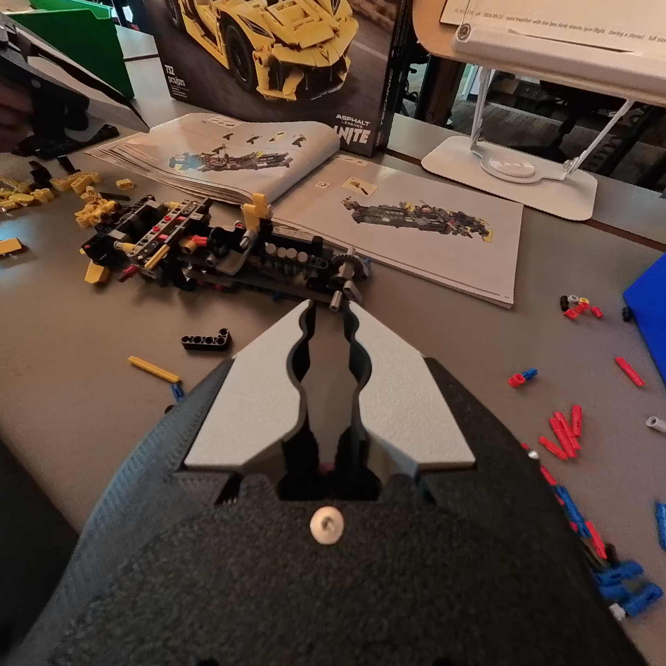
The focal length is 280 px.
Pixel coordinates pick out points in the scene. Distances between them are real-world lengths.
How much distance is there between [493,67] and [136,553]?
0.450m

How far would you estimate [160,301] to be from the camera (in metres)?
0.223

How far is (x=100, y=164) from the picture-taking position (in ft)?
1.120

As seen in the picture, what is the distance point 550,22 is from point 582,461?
0.375 metres

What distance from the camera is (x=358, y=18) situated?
1.019 ft

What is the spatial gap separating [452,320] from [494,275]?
7.9 cm

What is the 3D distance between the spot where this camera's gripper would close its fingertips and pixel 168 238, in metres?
0.142

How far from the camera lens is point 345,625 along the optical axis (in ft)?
0.129

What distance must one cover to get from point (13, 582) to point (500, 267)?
14.60 inches

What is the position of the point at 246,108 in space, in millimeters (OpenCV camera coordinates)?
(-136, -353, 438)

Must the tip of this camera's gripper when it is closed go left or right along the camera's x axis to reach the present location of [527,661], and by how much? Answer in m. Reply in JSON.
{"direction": "right", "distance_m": 0.026}

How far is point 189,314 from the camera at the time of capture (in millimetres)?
217

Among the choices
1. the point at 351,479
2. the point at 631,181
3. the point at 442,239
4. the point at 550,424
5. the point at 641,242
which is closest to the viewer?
the point at 351,479

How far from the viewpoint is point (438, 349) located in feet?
0.703

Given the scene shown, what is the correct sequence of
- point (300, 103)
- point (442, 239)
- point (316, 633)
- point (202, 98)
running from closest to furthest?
point (316, 633), point (442, 239), point (300, 103), point (202, 98)

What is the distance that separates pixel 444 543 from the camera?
0.047 m

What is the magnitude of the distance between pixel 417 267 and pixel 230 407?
233 mm

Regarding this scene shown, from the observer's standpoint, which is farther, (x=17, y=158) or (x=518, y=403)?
(x=17, y=158)

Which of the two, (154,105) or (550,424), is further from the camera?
(154,105)

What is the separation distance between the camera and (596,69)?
0.244 m

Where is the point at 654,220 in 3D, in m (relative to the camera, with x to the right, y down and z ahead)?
(0.409, -0.144, 0.355)

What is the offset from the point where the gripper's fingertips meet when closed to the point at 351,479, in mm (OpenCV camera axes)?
(11, 97, 4)

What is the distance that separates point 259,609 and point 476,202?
0.412 m

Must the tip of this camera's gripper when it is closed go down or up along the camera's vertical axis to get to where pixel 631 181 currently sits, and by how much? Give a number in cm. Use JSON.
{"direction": "up", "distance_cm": 100.8}

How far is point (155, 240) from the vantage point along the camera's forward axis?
0.744ft

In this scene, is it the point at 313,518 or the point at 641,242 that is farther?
the point at 641,242

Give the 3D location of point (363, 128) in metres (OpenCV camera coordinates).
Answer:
(0.042, -0.280, 0.383)
